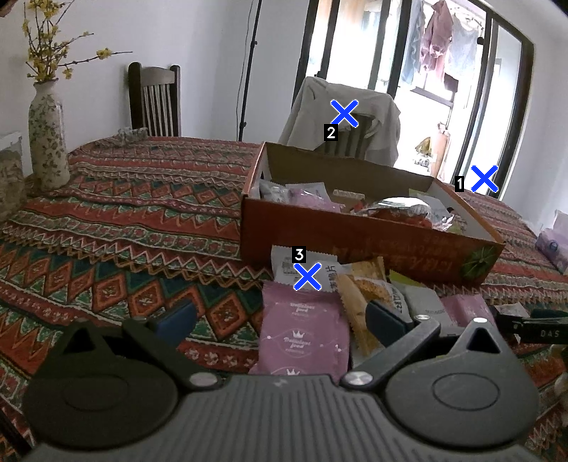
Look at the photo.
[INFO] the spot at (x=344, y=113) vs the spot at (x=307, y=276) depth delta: 88.3 cm
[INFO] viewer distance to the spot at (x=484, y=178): 221.5 cm
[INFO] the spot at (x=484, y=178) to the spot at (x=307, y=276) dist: 301.6 cm
